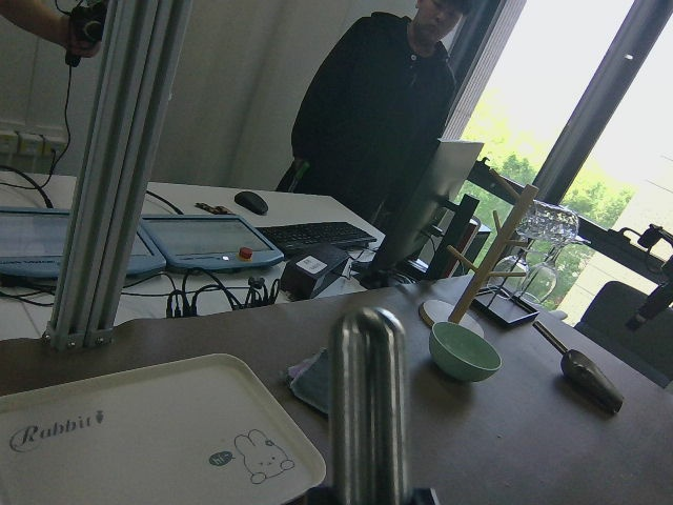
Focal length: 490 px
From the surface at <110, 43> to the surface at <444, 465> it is 24.6 in.
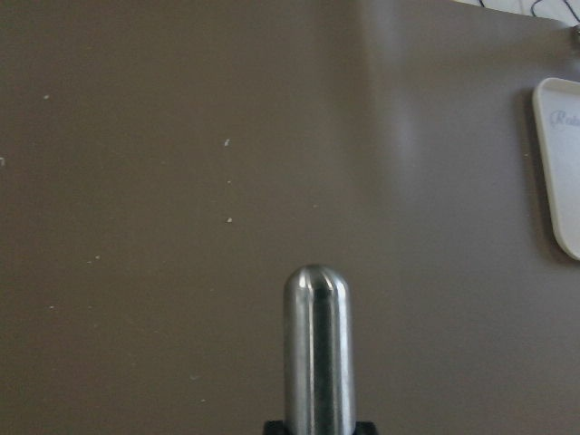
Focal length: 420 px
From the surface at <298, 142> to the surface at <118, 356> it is 9.4 in.
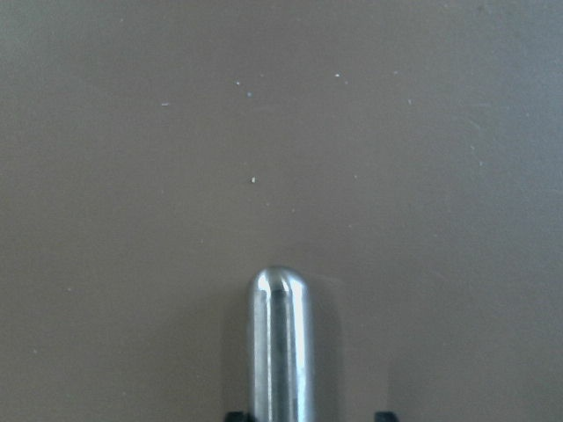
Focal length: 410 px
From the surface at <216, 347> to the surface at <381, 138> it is 4.3 in.
